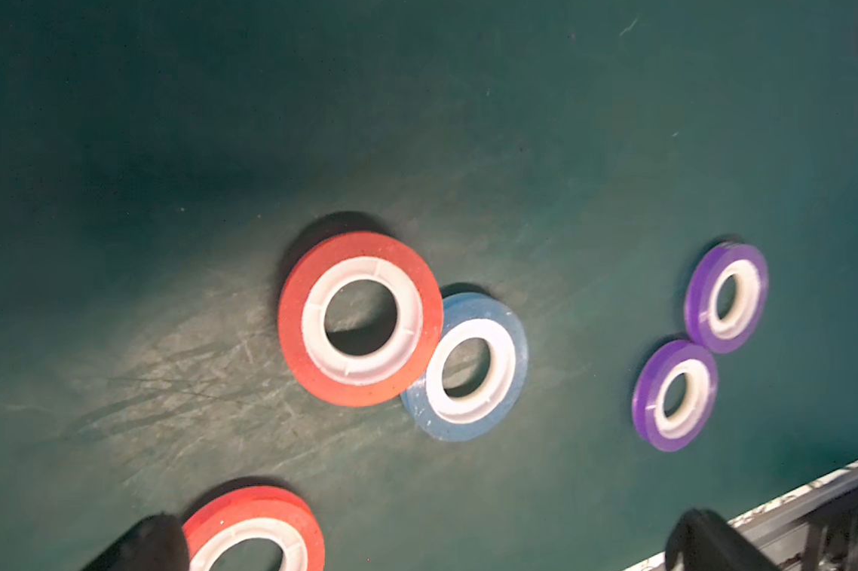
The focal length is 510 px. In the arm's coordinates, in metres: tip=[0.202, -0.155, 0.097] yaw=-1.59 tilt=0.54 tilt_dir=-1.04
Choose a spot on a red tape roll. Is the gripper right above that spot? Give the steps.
Red tape roll: at (340, 378)
Spot straight below the gripper: (325, 343)
Gap right in the image ≈ 0.004 m
Gap up in the image ≈ -0.012 m
Image right, in the arm's axes = (cos(yaw), sin(yaw)) = (cos(-1.59), sin(-1.59)) = (-0.019, -1.000)
Image up, in the arm's axes = (-sin(yaw), cos(yaw)) = (1.000, -0.019)
Move = gap right · image right + gap up · image up = 0.004 · (-0.019, -1.000) + (-0.012) · (1.000, -0.019) = (-0.012, -0.004) m
New position = tip + move = (0.202, -0.155) + (-0.012, -0.004) = (0.190, -0.159) m
Distance to move = √((-0.012)² + (-0.004)²) = 0.013 m
Lined up (within 0.02 m)? 0.013 < 0.02, so yes
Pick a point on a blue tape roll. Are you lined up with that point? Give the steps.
Blue tape roll: at (451, 419)
Spot straight below the gripper: (325, 343)
Gap right in the image ≈ 0.048 m
Gap up in the image ≈ -0.039 m
Image right, in the arm's axes = (cos(yaw), sin(yaw)) = (cos(-1.59), sin(-1.59)) = (-0.019, -1.000)
Image up, in the arm's axes = (-sin(yaw), cos(yaw)) = (1.000, -0.019)
Move = gap right · image right + gap up · image up = 0.048 · (-0.019, -1.000) + (-0.039) · (1.000, -0.019) = (-0.040, -0.047) m
New position = tip + move = (0.202, -0.155) + (-0.040, -0.047) = (0.162, -0.202) m
Distance to move = √((-0.040)² + (-0.047)²) = 0.062 m
Lined up (within 0.02 m)? 0.062 ≥ 0.02, so no
